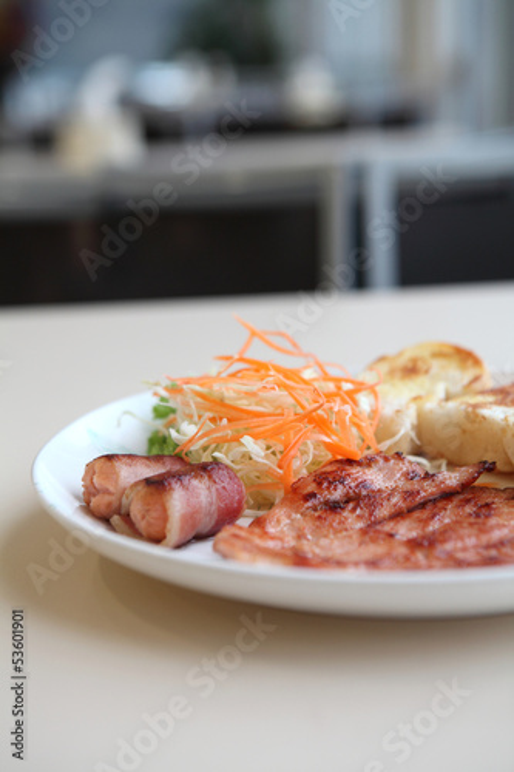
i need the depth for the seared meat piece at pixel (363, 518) About 0.45 meters
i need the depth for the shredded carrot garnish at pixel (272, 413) About 0.54 meters
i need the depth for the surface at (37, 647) About 0.44 meters
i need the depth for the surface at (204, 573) About 0.42 meters
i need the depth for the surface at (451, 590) About 0.40 meters
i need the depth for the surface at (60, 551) About 0.49 meters
